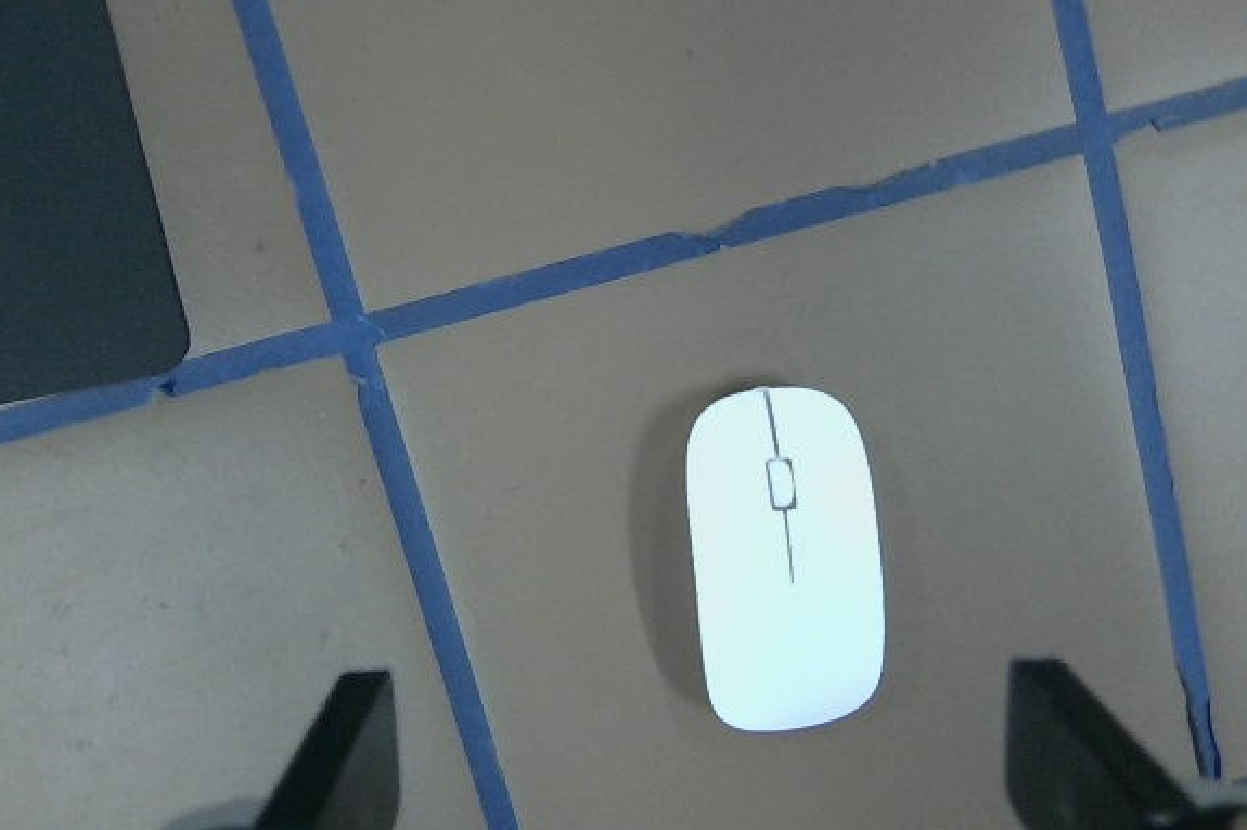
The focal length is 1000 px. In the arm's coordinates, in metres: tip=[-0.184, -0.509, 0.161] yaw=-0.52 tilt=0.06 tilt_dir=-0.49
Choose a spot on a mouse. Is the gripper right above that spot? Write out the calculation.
Mouse: pixel (781, 497)
Going straight down, the gripper lands at: (627, 461)
Gap right in the image ≈ 0.045 m
Gap up in the image ≈ -0.008 m
Image right, in the arm's axes = (cos(yaw), sin(yaw)) = (cos(-0.52), sin(-0.52)) = (0.868, -0.497)
Image up, in the arm's axes = (-sin(yaw), cos(yaw)) = (0.497, 0.868)
Move = gap right * image right + gap up * image up = 0.045 * (0.868, -0.497) + (-0.008) * (0.497, 0.868) = (0.035, -0.029) m
Goal = tip + move = (-0.184, -0.509) + (0.035, -0.029) = (-0.149, -0.538) m
Length of the move = sqrt(0.035^2 + (-0.029)^2) = 0.045 m
Lined up (within 0.02 m)? 0.045 >= 0.02, so no
